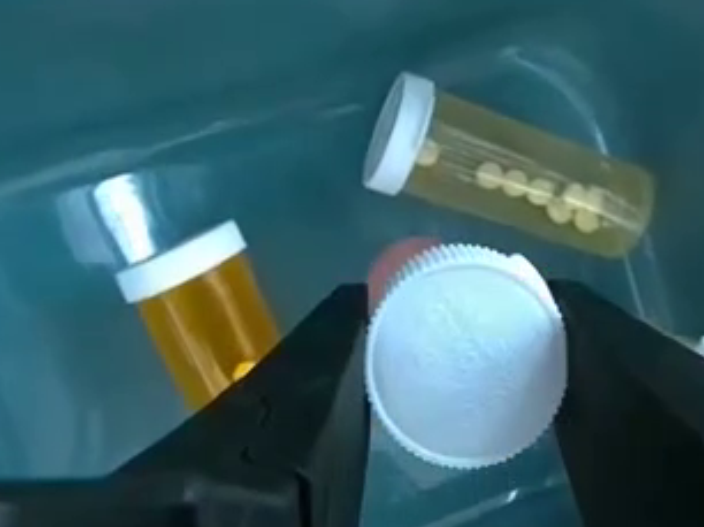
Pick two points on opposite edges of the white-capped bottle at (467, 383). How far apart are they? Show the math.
Actual size ~ 2.7 cm
Edge pixels: (467, 245), (467, 468)
Size in pixels = 468 - 245 = 223 px
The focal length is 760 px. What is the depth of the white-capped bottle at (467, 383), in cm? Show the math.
Distance from the camera = focal length * actual size / size in pixels = 760 * 2.7 / 223 = 9.2 cm
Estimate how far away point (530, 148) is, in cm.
17.1
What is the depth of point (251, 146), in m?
0.17
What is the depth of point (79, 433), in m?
0.17
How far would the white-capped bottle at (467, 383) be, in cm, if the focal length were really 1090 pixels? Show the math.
Distance from the camera = focal length * actual size / size in pixels = 1090 * 2.7 / 223 = 13.2 cm
